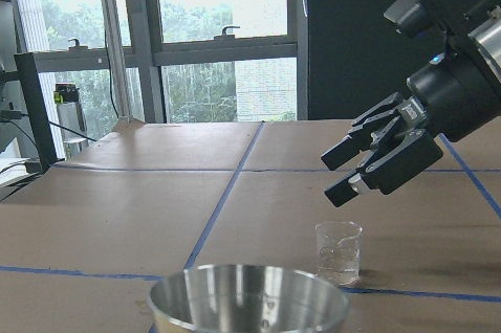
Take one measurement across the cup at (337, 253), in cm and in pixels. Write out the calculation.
Actual span ≈ 4.5 cm
Endpoints: (318, 253), (360, 253)
Span in the image = 360 − 318 = 42 px
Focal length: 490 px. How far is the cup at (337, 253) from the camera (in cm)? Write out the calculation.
Distance from the camera = focal length × actual span / span in the image = 490 × 4.5 / 42 = 52.5 cm
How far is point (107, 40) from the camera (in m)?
1.250
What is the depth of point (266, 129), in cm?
121.0
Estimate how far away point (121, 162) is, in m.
1.038
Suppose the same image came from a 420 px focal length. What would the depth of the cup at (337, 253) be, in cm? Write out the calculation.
Distance from the camera = focal length × actual span / span in the image = 420 × 4.5 / 42 = 45.0 cm
